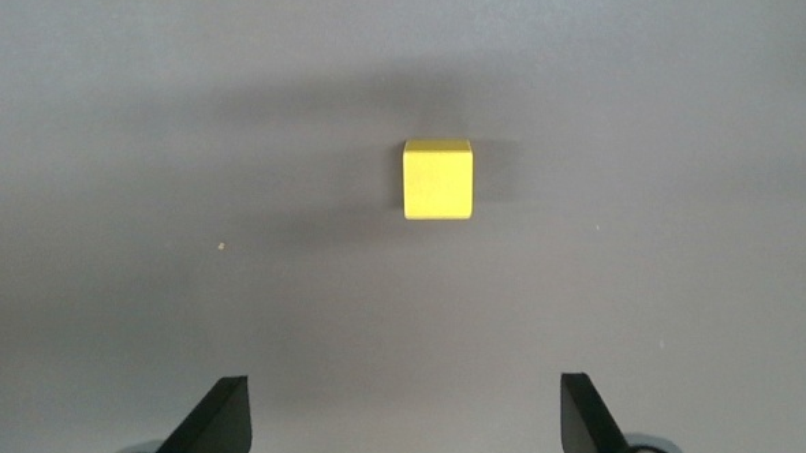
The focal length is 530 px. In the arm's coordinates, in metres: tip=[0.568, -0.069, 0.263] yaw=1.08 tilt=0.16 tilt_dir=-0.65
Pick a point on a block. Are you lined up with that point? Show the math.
Block: pixel (437, 180)
Spot straight below the gripper: (429, 191)
Error right in the picture ≈ 0.006 m
Error up in the picture ≈ 0.008 m
Picture right, in the arm's axes = (cos(yaw), sin(yaw)) = (cos(1.08), sin(1.08)) = (0.471, 0.882)
Picture up, in the arm's axes = (-sin(yaw), cos(yaw)) = (-0.882, 0.471)
Move = error right × picture right + error up × picture up = 0.006 × (0.471, 0.882) + 0.008 × (-0.882, 0.471) = (-0.004, 0.009) m
Goal = tip + move = (0.568, -0.069) + (-0.004, 0.009) = (0.564, -0.060) m
Length of the move = √((-0.004)² + 0.009²) = 0.010 m
Lined up (within 0.02 m)? 0.010 < 0.02, so yes
